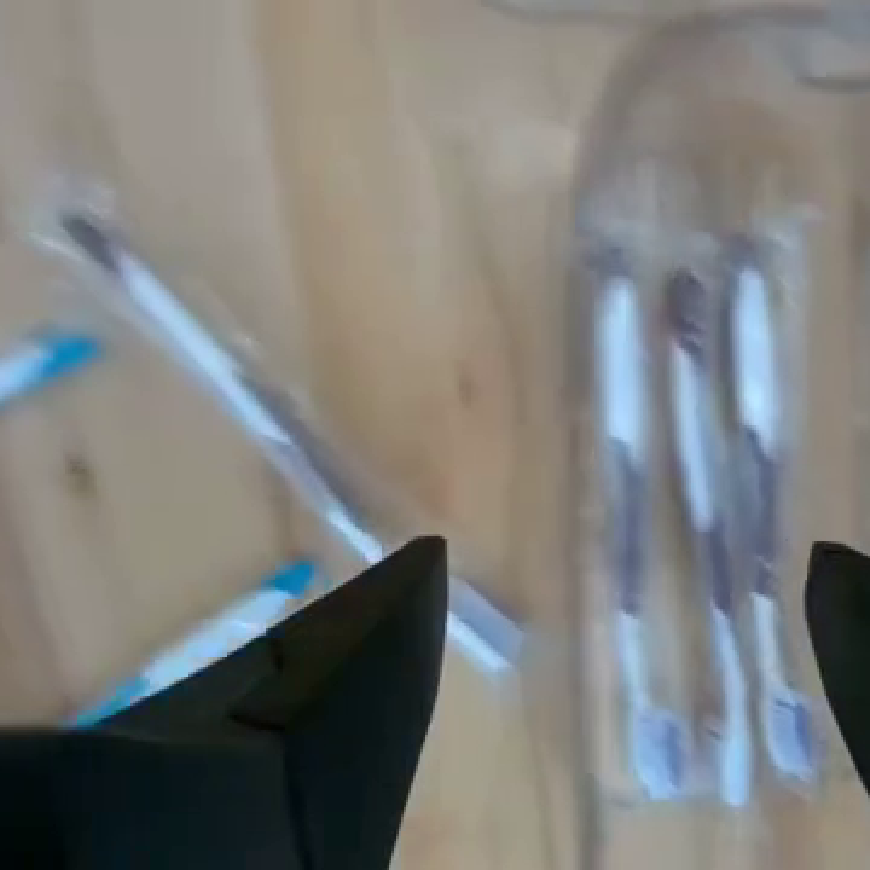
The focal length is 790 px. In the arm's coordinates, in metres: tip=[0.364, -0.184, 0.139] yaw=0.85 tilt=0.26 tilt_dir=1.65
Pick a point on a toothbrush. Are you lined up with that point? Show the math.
Toothbrush: pixel (687, 300)
Going straight down, the gripper lands at: (502, 418)
Gap right in the picture ≈ 0.061 m
Gap up in the picture ≈ 0.037 m
Picture right, in the arm's axes = (cos(yaw), sin(yaw)) = (cos(0.85), sin(0.85)) = (0.660, 0.751)
Picture up, in the arm's axes = (-sin(yaw), cos(yaw)) = (-0.751, 0.660)
Move = gap right × picture right + gap up × picture up = 0.061 × (0.660, 0.751) + 0.037 × (-0.751, 0.660) = (0.012, 0.070) m
Target = tip + move = (0.364, -0.184) + (0.012, 0.070) = (0.376, -0.114) m
Length of the move = √(0.012² + 0.070²) = 0.071 m
Lined up (within 0.02 m)? 0.071 ≥ 0.02, so no
